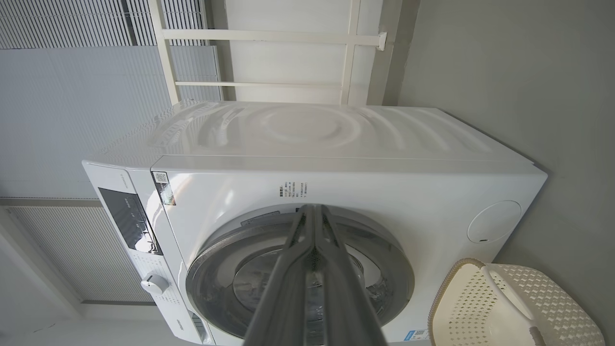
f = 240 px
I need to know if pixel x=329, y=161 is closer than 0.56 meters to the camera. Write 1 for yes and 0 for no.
1
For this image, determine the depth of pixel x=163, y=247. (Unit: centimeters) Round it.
Somewhere near 45 centimeters.
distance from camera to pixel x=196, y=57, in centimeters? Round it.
Roughly 97 centimeters.
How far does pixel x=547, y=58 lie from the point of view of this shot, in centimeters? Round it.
Maybe 39 centimeters.
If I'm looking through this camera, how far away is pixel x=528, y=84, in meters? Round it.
Its depth is about 0.43 meters.
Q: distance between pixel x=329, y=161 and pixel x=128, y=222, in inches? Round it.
I'd say 15 inches.
